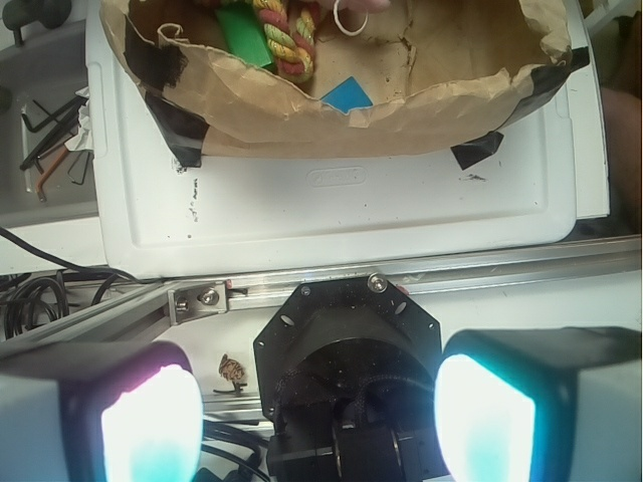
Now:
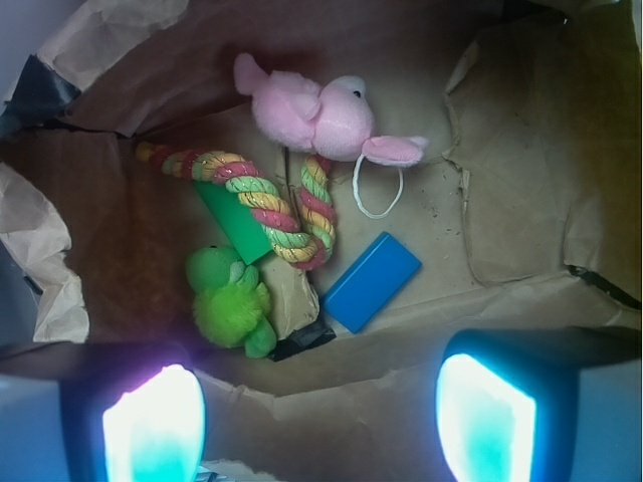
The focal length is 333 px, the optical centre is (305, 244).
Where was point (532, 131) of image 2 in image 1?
[463, 34]
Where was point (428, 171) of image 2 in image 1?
[387, 46]
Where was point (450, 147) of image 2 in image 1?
[405, 26]
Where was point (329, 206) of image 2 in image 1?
[312, 49]
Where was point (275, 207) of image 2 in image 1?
[278, 9]
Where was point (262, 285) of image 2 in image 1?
hidden
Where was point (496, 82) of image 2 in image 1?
out of view
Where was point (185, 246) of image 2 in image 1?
hidden
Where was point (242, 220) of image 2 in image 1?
[245, 41]
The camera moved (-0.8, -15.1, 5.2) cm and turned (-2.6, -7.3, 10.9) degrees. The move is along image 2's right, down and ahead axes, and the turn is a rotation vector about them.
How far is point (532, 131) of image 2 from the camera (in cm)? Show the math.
Match in image 1: (463, 34)
Lens distortion: too large to triangulate
Depth by eye ~ 19.4 cm
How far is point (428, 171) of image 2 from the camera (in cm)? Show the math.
Match in image 1: (387, 46)
Lens distortion: too large to triangulate
Depth by eye ~ 20.9 cm
